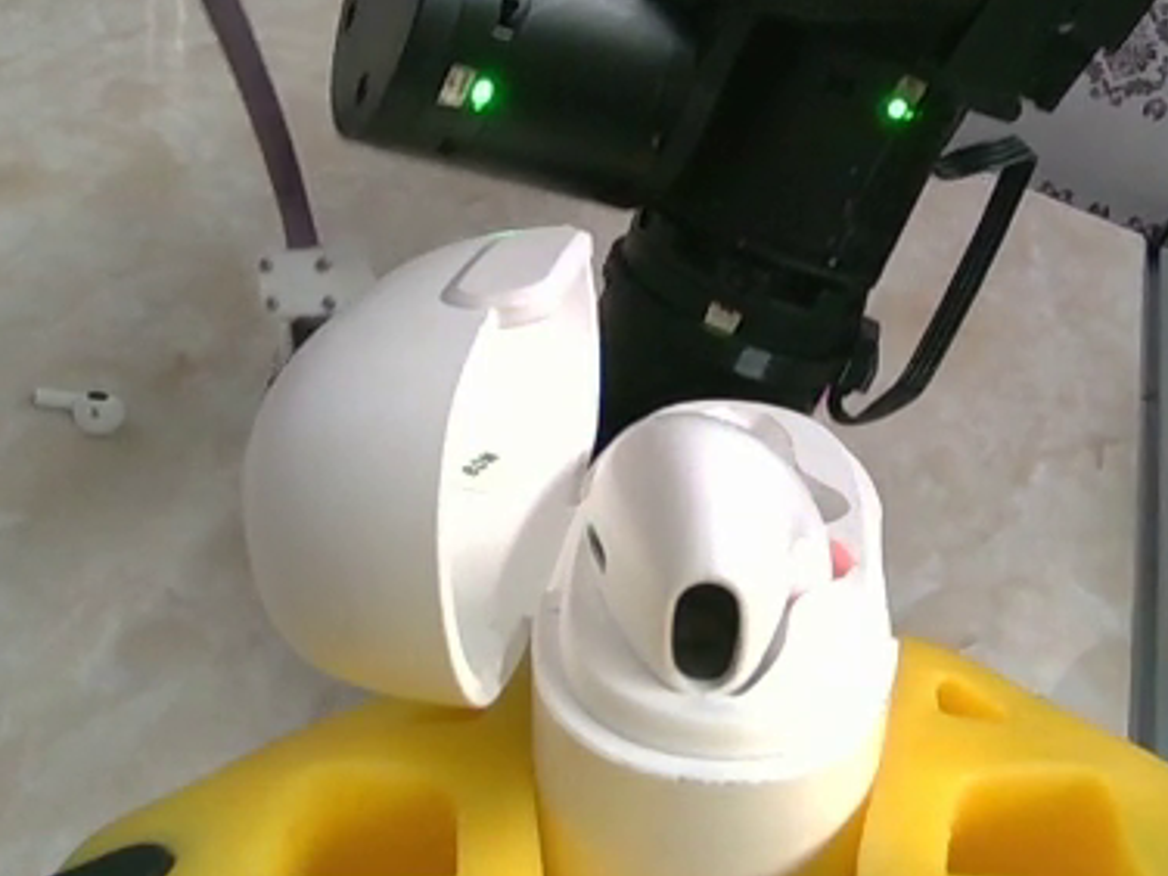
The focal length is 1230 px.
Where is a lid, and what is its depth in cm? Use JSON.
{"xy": [424, 436], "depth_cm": 6.4}
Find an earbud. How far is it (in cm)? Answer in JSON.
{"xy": [100, 411], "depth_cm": 40.3}
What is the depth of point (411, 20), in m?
0.202
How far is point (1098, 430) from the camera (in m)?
0.552
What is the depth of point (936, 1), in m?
0.212
